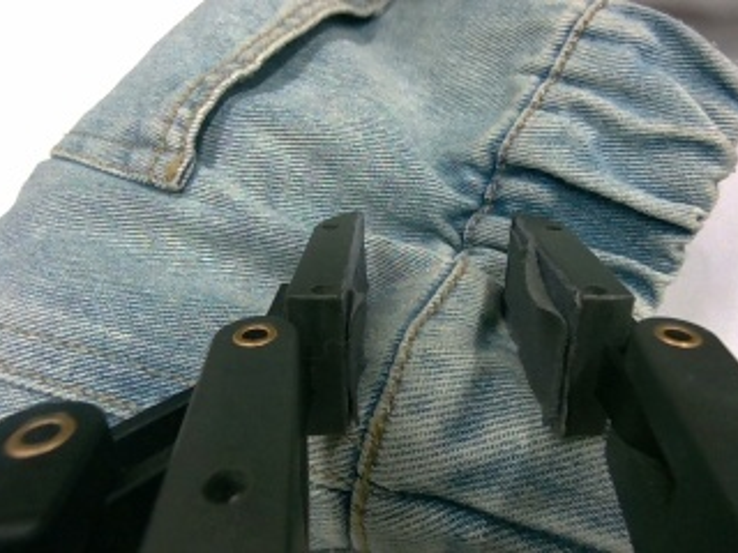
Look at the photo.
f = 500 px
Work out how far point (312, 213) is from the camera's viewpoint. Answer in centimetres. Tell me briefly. The depth of point (312, 213) is 11.4 centimetres.
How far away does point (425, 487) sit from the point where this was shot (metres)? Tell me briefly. Point (425, 487) sits 0.084 metres from the camera.
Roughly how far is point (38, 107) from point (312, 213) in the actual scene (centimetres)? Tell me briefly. The estimated distance from point (312, 213) to point (38, 107) is 18.2 centimetres.
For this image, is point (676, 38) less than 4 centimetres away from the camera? No.
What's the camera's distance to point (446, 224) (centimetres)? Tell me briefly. Looking through the camera, point (446, 224) is about 11.9 centimetres away.
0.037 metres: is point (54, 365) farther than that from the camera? Yes.
